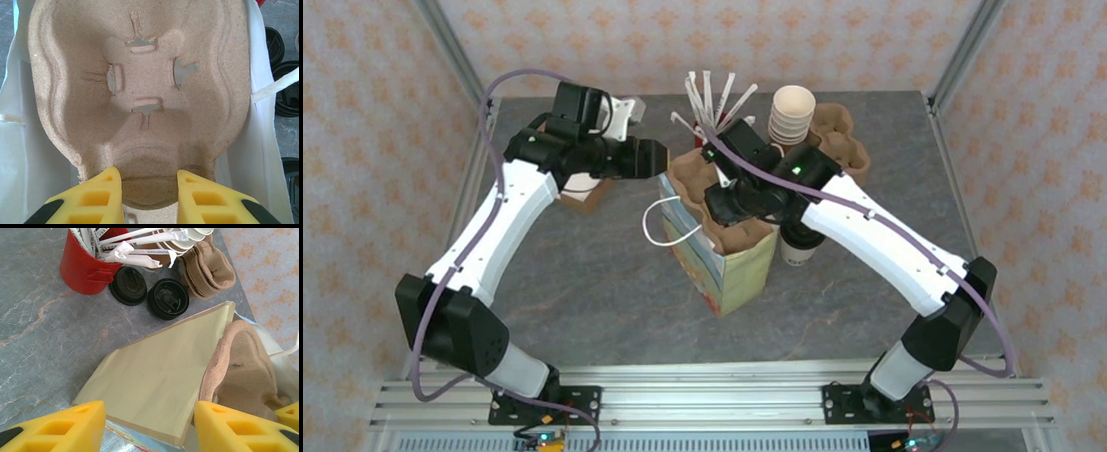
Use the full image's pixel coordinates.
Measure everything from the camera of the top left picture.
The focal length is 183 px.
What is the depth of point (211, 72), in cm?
8.5
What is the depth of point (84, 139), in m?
0.094
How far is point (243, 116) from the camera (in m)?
0.083
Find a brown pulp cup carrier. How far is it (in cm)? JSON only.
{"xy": [140, 84], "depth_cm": 11.9}
